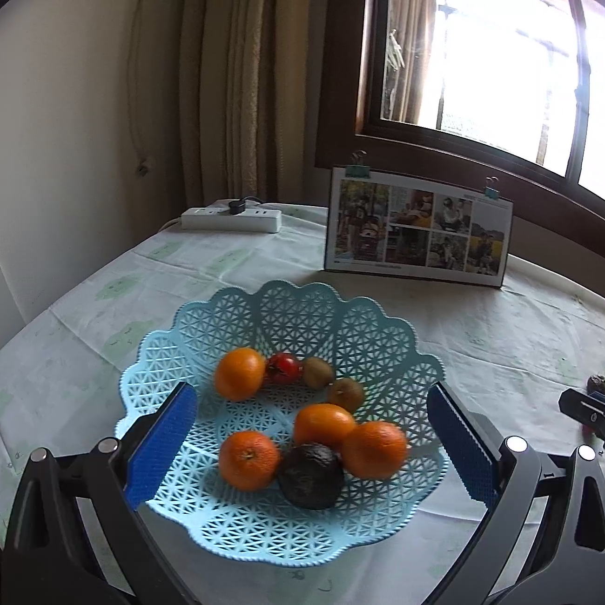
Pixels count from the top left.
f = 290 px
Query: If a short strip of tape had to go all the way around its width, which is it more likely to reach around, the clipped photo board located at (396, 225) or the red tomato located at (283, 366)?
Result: the red tomato
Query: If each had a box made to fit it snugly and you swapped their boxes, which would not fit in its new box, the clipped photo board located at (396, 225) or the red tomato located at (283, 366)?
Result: the clipped photo board
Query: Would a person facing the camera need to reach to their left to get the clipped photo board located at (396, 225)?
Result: yes
